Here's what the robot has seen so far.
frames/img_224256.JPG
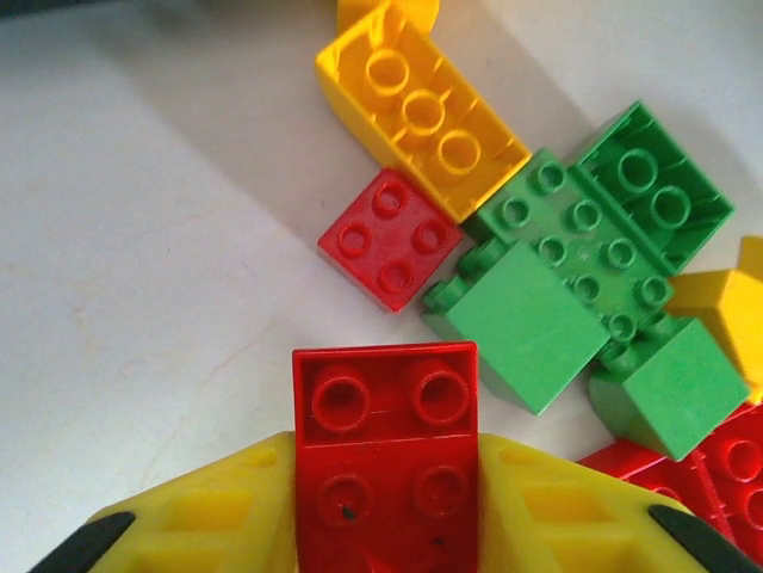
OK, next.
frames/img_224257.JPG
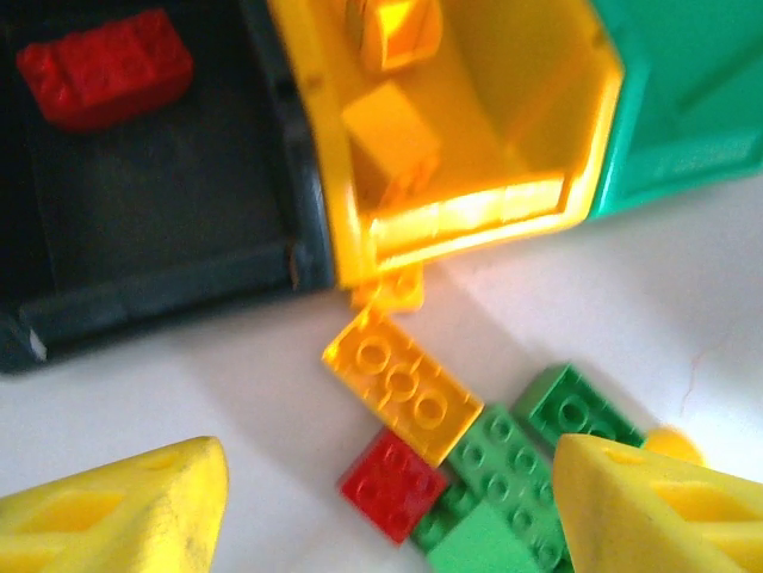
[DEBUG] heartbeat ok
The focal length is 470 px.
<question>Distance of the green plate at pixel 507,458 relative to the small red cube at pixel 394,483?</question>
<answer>4.8 cm</answer>
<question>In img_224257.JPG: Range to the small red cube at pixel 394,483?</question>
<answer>18.1 cm</answer>
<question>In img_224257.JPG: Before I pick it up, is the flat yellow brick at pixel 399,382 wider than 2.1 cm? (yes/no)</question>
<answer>yes</answer>
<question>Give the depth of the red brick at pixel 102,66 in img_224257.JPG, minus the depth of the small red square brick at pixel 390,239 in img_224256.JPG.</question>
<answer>6.4 cm</answer>
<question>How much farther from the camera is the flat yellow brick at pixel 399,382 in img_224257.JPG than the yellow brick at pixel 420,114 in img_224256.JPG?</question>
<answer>5.3 cm</answer>
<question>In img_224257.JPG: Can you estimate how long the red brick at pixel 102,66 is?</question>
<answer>6.5 cm</answer>
